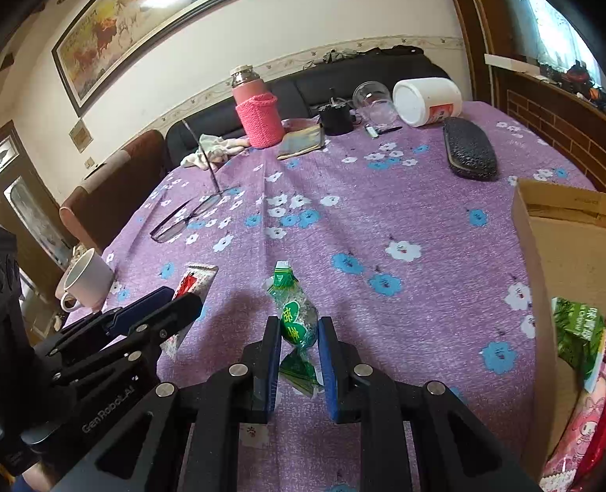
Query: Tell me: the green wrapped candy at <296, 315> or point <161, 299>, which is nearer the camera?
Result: the green wrapped candy at <296, 315>
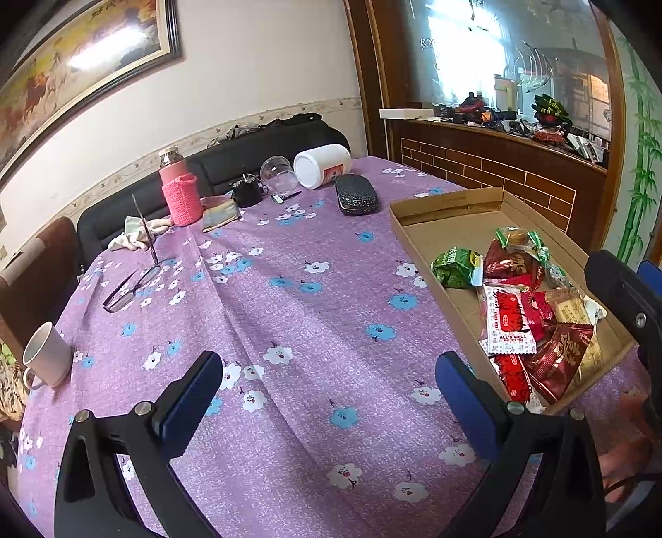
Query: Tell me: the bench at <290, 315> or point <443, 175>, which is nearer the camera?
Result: the bench at <290, 315>
